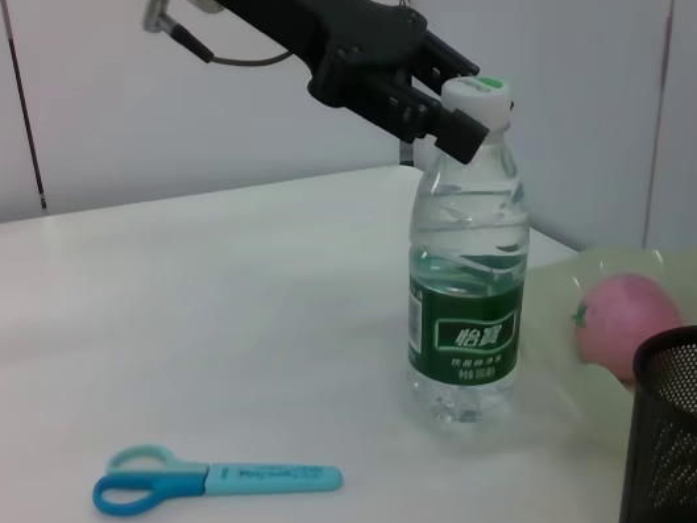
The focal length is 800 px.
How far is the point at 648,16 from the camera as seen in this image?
0.567 meters

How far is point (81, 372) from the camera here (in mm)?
532

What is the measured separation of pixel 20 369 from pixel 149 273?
0.538 ft

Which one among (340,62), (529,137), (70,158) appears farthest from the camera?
(70,158)

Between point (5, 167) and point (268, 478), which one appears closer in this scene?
point (268, 478)

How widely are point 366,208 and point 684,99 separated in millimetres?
353

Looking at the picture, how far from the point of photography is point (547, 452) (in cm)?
43.3

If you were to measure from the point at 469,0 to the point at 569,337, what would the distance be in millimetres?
410

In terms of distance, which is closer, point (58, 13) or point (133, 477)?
point (133, 477)

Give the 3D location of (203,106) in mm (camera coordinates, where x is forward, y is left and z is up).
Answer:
(860, 153, 165)

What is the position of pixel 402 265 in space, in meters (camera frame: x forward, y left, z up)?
(0.683, -0.046, -0.003)

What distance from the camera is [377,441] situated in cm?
44.8

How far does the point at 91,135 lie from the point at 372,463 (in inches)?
21.29

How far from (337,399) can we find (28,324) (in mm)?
254

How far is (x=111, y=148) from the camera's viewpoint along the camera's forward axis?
844 mm

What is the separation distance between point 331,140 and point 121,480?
0.576 metres

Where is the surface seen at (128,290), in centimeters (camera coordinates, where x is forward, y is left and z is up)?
(65.2, 17.6, -2.3)

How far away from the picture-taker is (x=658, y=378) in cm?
33.5

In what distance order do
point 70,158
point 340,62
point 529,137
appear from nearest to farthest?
point 340,62 < point 529,137 < point 70,158

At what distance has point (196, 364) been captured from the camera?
53.6 cm

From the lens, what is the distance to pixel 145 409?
488 millimetres

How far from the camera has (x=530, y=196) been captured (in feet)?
2.471

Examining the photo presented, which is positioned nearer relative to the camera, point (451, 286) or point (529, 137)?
point (451, 286)
